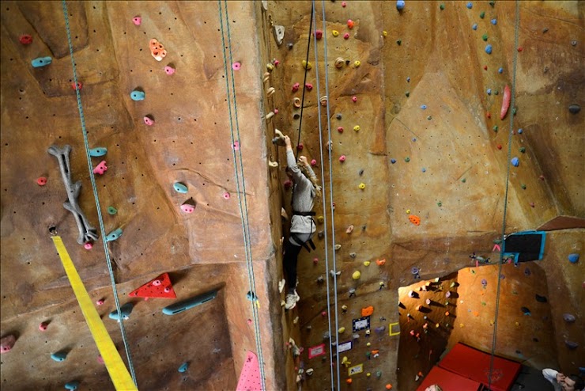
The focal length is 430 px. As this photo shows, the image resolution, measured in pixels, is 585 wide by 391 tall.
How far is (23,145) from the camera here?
268 cm

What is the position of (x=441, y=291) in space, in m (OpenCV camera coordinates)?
(2.23, 1.44, 6.42)

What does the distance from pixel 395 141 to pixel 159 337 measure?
3.06 meters

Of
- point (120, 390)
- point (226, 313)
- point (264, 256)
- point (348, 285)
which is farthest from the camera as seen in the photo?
point (348, 285)

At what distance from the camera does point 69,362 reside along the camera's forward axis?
3.28 metres

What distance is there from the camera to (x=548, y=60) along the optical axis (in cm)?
464

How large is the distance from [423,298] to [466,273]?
792 mm

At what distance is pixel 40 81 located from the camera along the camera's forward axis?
268cm

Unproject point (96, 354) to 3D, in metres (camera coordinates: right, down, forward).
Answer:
(-1.55, 1.25, 3.37)

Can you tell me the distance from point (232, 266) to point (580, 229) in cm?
400

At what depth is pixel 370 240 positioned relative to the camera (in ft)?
15.3

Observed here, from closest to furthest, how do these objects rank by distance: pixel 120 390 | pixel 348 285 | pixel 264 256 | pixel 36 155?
1. pixel 120 390
2. pixel 36 155
3. pixel 264 256
4. pixel 348 285

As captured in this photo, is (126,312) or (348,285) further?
(348,285)

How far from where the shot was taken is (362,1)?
4.21 m

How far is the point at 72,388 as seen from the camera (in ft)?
10.8

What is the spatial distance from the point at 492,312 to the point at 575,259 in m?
1.65

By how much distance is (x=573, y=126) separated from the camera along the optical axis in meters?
4.76

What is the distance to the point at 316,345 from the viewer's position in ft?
15.4

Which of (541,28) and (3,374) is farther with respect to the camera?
(541,28)

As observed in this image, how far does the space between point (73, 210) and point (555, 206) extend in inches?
195

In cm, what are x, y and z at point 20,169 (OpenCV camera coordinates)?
(-170, -16, 269)

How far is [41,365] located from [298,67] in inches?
129

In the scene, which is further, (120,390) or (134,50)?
(134,50)
